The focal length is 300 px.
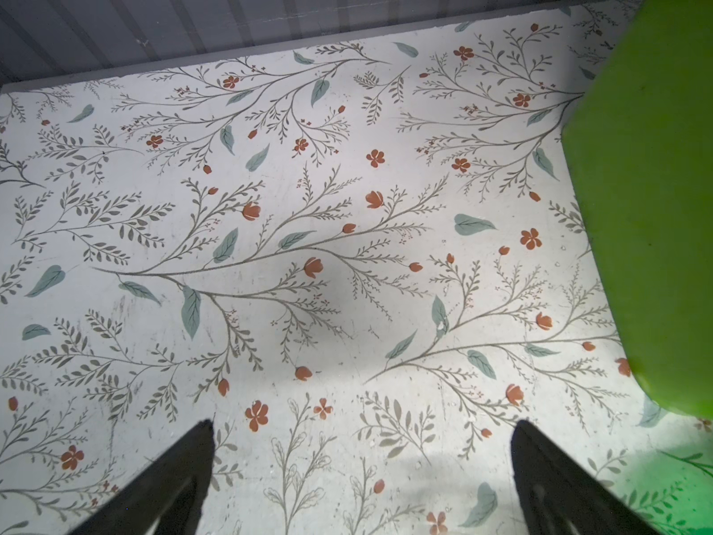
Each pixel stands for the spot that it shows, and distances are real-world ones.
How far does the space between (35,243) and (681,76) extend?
0.464 meters

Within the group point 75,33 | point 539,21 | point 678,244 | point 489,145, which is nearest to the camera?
point 678,244

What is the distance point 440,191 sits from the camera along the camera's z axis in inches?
9.90

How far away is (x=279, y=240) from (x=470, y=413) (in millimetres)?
185

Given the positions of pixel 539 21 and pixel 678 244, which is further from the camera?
pixel 539 21

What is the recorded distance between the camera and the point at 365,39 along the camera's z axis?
0.315 metres

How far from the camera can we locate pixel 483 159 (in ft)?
0.849

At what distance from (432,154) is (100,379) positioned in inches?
12.14

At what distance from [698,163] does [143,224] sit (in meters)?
0.371

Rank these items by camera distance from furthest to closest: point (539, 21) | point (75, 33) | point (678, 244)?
1. point (75, 33)
2. point (539, 21)
3. point (678, 244)

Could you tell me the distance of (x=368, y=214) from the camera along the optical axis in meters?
0.249

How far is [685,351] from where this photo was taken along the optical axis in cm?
15.9

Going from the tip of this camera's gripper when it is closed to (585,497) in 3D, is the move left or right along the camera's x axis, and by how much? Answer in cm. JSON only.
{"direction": "right", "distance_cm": 4.9}

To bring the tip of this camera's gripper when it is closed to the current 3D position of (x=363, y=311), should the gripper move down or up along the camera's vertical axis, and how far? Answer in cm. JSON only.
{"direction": "up", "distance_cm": 2.0}

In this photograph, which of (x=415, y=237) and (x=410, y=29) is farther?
(x=410, y=29)

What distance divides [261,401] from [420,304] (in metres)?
0.129

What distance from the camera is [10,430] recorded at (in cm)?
21.4

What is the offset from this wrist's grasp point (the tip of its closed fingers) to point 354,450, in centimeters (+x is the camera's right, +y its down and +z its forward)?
(-0.1, 6.0, 10.1)

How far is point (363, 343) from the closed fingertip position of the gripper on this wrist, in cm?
12.2

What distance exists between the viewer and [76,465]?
0.670 feet

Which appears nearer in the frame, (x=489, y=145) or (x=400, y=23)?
(x=489, y=145)

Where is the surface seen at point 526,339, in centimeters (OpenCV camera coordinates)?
(11.9, 4.8, 20.9)

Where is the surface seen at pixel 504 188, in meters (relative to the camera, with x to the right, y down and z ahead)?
(0.123, -0.061, 0.248)

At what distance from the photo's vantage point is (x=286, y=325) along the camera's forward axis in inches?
8.85

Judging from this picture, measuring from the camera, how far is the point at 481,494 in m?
0.182

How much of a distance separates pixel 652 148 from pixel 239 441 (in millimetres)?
305

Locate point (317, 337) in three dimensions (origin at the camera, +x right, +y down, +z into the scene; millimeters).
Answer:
(-28, 48, 220)
